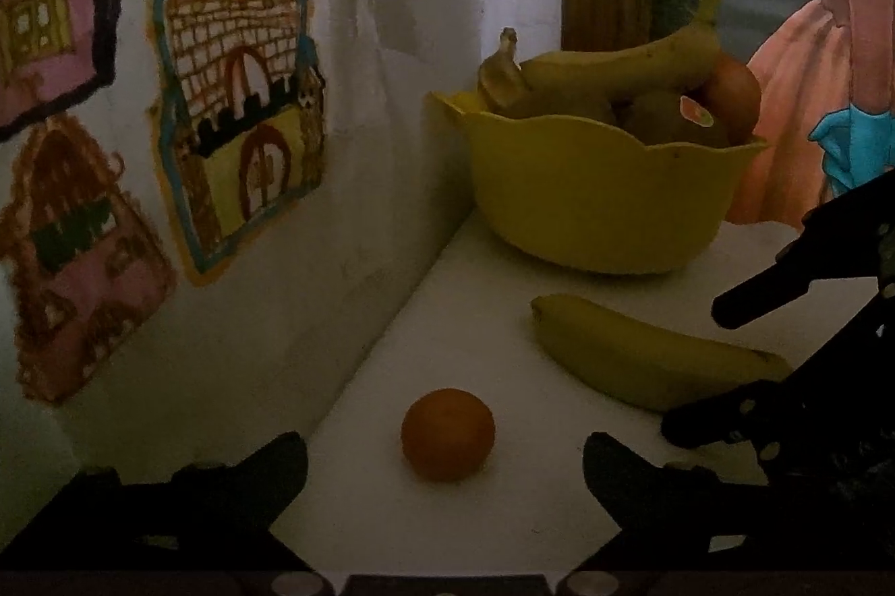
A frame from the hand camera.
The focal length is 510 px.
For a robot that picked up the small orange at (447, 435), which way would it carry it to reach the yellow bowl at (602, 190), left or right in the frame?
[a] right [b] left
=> [a]
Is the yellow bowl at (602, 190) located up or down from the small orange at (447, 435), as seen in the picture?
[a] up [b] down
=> [a]
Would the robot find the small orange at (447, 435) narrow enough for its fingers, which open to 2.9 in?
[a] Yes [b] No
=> [a]
